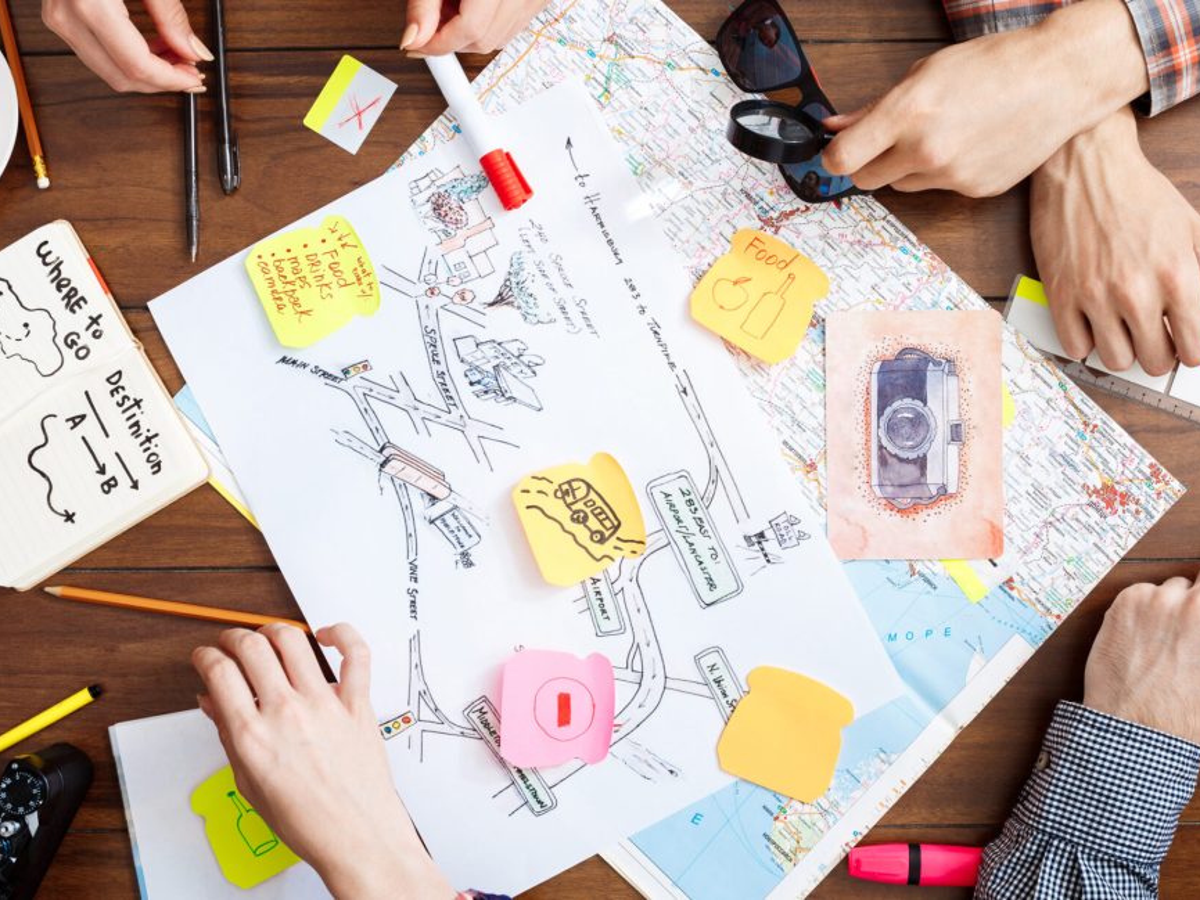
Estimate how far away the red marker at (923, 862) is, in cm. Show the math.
Edge pixels: (847, 862), (980, 866)
True size across the view ≈ 11.2 cm
Size in pixels = √((980 - 847)² + (866 - 862)²) = 133 px
Focal length ≈ 1040 px
Distance from the camera = focal length · true size / size in pixels = 1040 · 11.2 / 133 = 87.6 cm
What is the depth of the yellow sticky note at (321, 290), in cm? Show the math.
Edge pixels: (259, 303), (369, 255)
True size across the view ≈ 10.5 cm
Size in pixels = √((369 - 259)² + (303 - 255)²) = 120 px
Distance from the camera = focal length · true size / size in pixels = 1040 · 10.5 / 120 = 91.0 cm
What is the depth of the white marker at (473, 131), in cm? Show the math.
Edge pixels: (436, 56), (521, 207)
True size across the view ≈ 15.0 cm
Size in pixels = √((521 - 436)² + (207 - 56)²) = 173 px
Distance from the camera = focal length · true size / size in pixels = 1040 · 15.0 / 173 = 90.2 cm
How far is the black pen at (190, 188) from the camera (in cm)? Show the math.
Edge pixels: (190, 94), (192, 262)
True size across the view ≈ 14.8 cm
Size in pixels = √((192 - 190)² + (262 - 94)²) = 168 px
Distance from the camera = focal length · true size / size in pixels = 1040 · 14.8 / 168 = 91.6 cm
